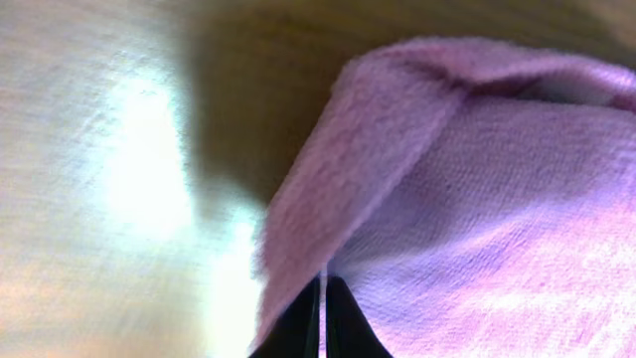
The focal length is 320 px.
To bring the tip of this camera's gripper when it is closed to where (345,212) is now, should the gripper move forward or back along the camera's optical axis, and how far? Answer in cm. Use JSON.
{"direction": "back", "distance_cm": 1.7}

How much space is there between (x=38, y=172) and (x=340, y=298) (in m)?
0.080

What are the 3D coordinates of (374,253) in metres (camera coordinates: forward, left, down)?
(0.087, -0.014, 0.020)

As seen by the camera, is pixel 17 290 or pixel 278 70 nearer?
pixel 278 70

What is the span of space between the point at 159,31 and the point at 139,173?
0.035m

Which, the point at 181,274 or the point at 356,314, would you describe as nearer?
the point at 356,314

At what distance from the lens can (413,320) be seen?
0.339 feet

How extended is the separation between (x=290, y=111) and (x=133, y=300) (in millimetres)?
81

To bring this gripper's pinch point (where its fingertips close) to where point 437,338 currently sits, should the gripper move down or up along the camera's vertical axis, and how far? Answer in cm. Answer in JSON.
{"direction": "down", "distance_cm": 2.1}

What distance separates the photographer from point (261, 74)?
75 mm

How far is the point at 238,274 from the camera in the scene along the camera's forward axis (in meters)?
0.104

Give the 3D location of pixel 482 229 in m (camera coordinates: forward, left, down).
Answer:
(0.087, -0.044, 0.013)

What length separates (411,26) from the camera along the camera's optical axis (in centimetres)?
7.4

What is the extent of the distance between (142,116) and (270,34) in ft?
0.117

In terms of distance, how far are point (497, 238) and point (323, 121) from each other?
5.9cm

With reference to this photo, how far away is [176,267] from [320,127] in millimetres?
63

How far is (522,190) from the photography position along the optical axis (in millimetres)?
83

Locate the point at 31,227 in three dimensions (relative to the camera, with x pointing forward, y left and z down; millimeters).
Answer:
(85, 77, 13)

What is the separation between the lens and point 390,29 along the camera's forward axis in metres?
0.074

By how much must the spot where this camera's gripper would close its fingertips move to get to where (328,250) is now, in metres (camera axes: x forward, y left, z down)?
(-0.013, -0.003, -0.016)

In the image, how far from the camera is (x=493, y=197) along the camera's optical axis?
0.082 meters

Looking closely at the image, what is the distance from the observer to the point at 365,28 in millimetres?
73

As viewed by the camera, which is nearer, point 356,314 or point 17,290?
point 356,314

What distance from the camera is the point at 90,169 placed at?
8.0cm

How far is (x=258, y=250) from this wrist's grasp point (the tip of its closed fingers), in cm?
2.2
